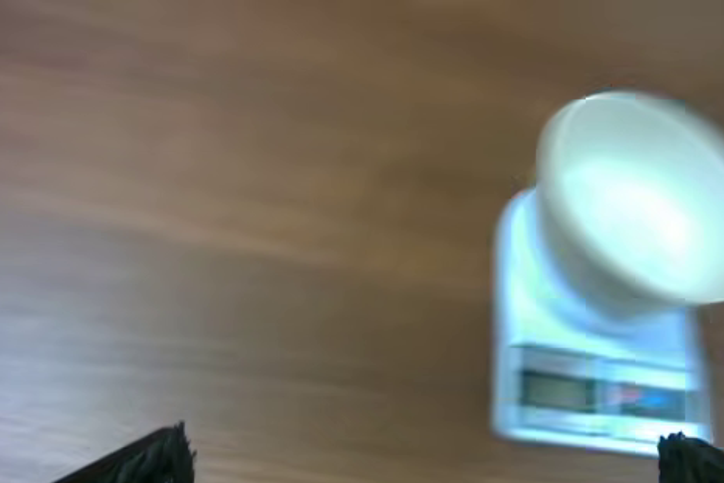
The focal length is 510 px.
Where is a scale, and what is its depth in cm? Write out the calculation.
Location: (600, 381)
Endpoints: (614, 451), (655, 98)
Apparent span = sqrt((655 - 614)**2 + (451 - 98)**2) = 355 px
Real span ~ 25.6 cm
Distance from the camera = focal length * real span / apparent span = 510 * 25.6 / 355 = 36.8 cm
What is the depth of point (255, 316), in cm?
32.3
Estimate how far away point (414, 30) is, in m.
0.50
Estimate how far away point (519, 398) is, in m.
0.33
